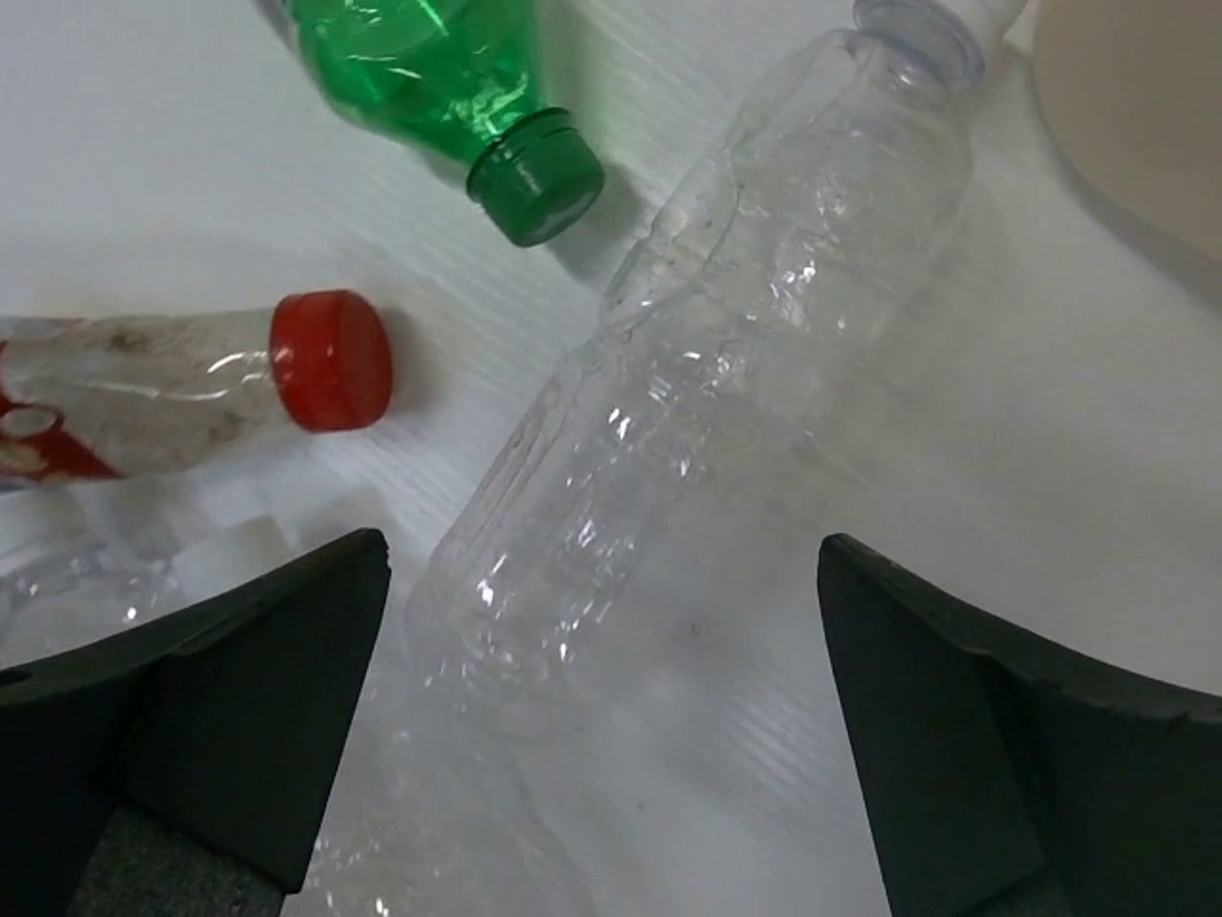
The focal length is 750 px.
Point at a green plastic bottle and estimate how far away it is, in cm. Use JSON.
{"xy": [440, 75], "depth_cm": 17.3}
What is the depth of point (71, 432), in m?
0.203
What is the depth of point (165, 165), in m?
0.239
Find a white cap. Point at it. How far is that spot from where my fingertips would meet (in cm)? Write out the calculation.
Where the fingertips would meet: at (598, 549), depth ~ 14.9 cm
White cap: at (231, 558), depth ~ 20.4 cm
Forward = object depth - fingertip depth = 20.4 - 14.9 = 5.5 cm
Right of the fingertips ~ -10.3 cm
Down from the fingertips ~ 1.0 cm
Straight-line distance = sqrt(forward**2 + right**2 + down**2) = sqrt(5.5**2 + (-10.3)**2 + 1.0**2) = 11.7 cm
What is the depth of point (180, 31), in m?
0.231
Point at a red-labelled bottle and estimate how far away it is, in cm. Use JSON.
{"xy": [128, 396], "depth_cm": 19.5}
